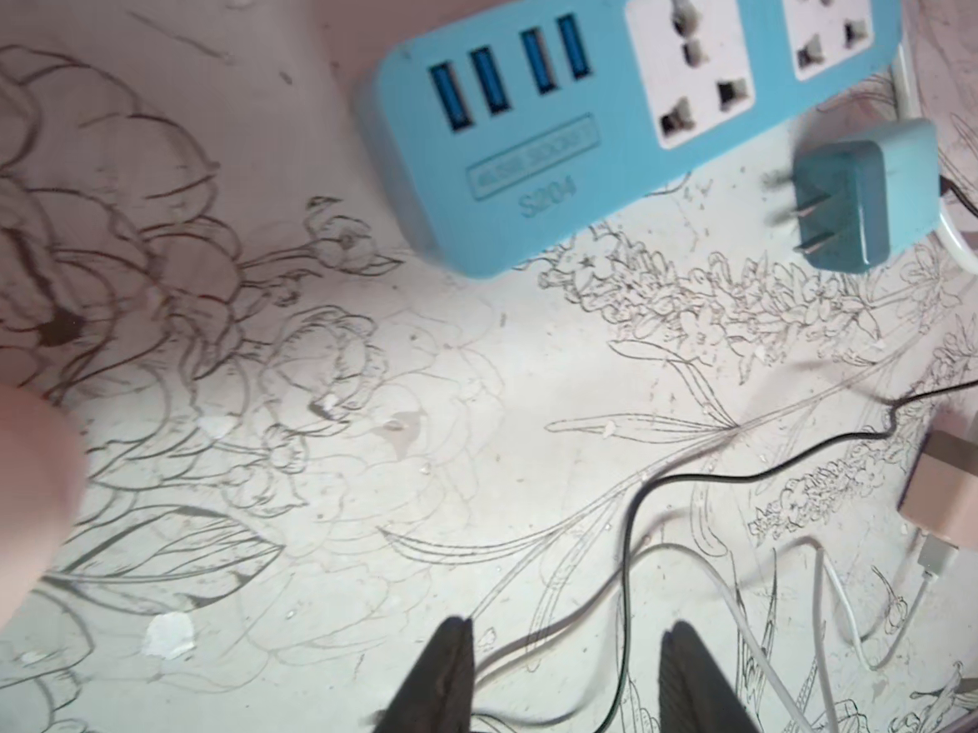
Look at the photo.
Straight-line distance from the fingertips of the gripper to the teal charger block at pixel x=867, y=186: greater than 30 centimeters?
=> No.
Would the blue power strip at pixel x=517, y=134 be too far away for the gripper fingertips to reach if they can move at most 23 centimeters in a straight line?
=> No.
